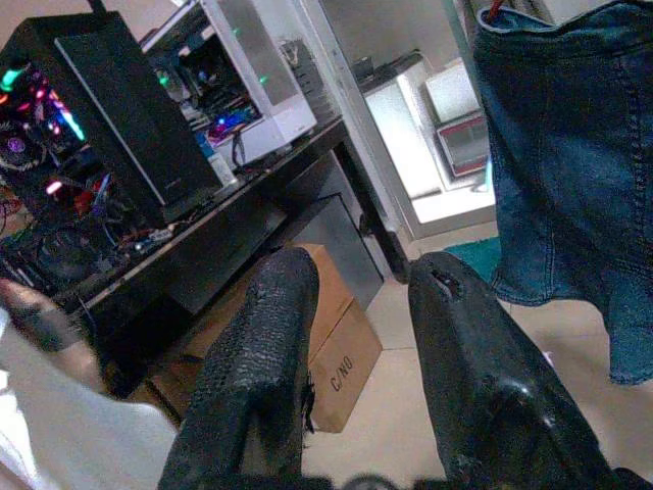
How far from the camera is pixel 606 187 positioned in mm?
363

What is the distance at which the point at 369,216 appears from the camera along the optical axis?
153.9 centimetres

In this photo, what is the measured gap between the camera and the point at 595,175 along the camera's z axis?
1.205 ft

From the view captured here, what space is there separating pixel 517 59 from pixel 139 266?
0.67m

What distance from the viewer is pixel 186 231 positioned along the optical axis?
2.773ft

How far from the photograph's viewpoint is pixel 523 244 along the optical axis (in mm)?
511

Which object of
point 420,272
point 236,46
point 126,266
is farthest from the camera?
point 236,46

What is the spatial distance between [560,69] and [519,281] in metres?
0.28

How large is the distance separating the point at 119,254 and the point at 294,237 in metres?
0.58

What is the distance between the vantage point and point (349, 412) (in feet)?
3.72

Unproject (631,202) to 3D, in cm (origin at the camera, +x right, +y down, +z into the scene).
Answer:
(25.4, -3.3, 35.1)

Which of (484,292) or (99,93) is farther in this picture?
(99,93)

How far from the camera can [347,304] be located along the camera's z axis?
47.50 inches

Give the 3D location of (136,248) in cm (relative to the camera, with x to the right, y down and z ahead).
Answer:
(-39.3, 1.4, 83.6)

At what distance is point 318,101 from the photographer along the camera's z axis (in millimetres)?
1330

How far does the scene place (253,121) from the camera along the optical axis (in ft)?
3.85

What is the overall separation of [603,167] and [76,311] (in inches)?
28.09

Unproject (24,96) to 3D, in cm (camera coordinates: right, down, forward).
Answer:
(-65.7, -31.1, 88.7)

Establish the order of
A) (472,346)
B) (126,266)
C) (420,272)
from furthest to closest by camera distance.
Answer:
(126,266)
(420,272)
(472,346)

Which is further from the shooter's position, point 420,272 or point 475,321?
point 420,272

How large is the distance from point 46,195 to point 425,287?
3.477 ft

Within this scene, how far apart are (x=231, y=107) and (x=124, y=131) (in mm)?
542

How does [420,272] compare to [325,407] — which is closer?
[420,272]
